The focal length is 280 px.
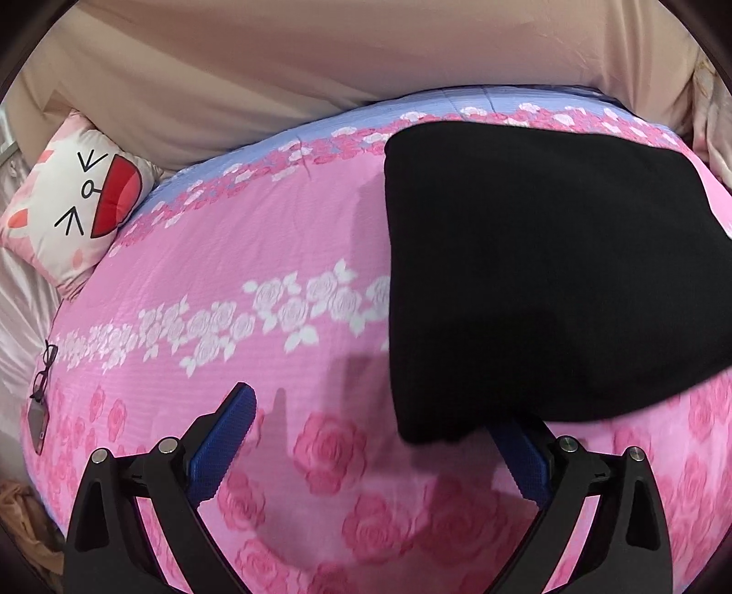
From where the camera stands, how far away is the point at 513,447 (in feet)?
0.253

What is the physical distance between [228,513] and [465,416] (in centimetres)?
12.2

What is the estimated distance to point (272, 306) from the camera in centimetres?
17.6

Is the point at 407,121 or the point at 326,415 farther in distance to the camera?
the point at 407,121

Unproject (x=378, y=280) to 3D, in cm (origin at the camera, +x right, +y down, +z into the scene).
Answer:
(0.7, -1.6, 16.8)

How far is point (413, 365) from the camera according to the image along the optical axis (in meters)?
0.103

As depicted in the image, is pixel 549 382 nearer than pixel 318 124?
Yes

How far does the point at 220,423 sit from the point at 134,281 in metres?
0.313

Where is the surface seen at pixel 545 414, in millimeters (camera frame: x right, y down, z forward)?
(69, 41, 88)

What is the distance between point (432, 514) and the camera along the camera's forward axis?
0.087 meters

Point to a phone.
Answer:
(34, 424)

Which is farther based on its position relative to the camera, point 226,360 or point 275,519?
point 226,360

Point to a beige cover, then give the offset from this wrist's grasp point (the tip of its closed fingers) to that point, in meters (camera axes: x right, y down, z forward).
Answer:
[320,69], offset (-0.069, -0.384, 0.172)

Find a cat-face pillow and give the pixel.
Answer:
(77, 205)

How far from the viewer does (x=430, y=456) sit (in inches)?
4.03

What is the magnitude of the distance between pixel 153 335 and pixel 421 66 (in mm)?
473

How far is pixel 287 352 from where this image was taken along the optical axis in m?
0.152

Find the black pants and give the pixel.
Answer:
[540,264]

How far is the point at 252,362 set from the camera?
153 mm

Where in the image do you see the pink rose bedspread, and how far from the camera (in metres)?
[256, 256], 0.214 metres

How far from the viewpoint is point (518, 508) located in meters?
0.078

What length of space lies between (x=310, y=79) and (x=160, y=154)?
368 millimetres
